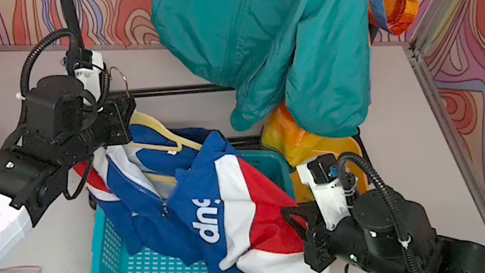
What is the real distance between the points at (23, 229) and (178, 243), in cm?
38.0
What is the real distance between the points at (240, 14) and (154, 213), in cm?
37.5
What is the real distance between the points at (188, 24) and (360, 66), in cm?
29.9
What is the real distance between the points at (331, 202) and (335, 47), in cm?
20.9
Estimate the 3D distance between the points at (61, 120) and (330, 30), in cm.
36.7
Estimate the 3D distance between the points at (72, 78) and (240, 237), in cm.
35.9
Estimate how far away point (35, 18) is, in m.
1.192
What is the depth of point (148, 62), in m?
1.184
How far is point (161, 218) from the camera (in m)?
0.812
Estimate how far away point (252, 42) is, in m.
0.810
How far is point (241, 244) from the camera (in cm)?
72.2
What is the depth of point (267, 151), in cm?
90.5
